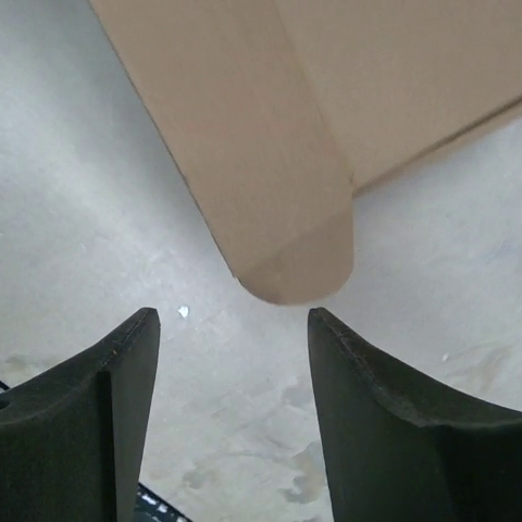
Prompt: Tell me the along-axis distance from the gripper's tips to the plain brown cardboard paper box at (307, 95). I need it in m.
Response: 0.048 metres forward.

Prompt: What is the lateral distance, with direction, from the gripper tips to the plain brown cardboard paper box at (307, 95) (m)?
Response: Just about 0.023 metres right.

